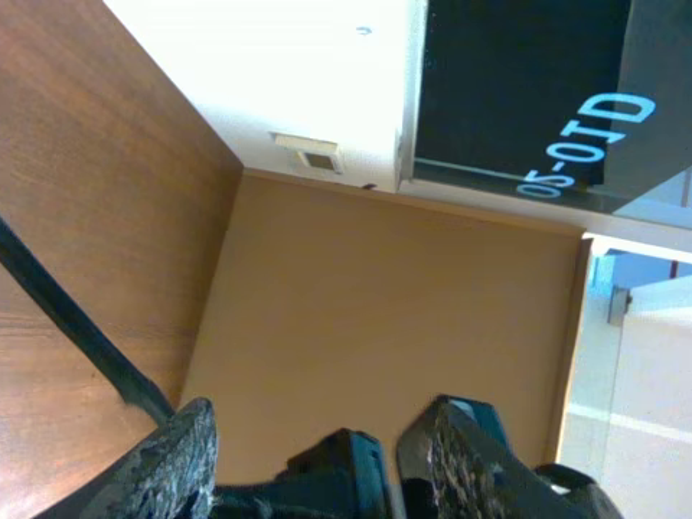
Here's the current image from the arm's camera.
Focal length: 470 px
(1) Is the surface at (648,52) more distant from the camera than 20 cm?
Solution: yep
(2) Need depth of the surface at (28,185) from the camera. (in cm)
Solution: about 52.0 cm
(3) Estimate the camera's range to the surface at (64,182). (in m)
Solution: about 0.572 m
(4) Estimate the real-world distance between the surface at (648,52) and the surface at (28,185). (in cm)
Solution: about 70.6 cm
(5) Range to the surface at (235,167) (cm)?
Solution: about 105.6 cm
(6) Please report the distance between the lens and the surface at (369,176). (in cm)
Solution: about 96.4 cm
